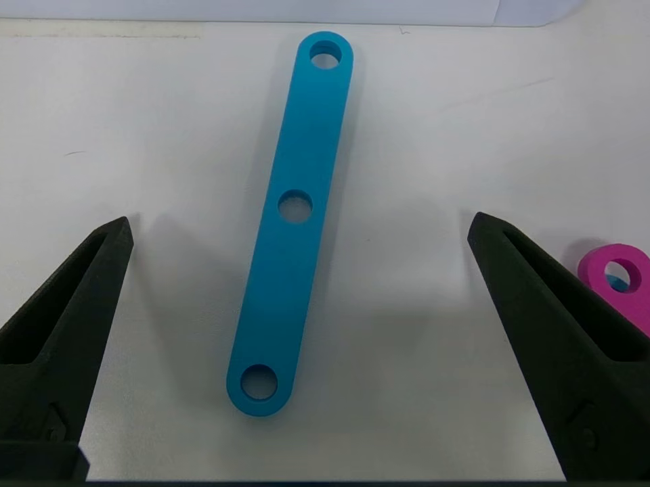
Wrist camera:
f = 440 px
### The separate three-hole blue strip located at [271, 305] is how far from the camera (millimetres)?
125

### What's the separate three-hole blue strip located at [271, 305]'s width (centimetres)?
1.8

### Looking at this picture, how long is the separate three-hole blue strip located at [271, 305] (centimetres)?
12.3

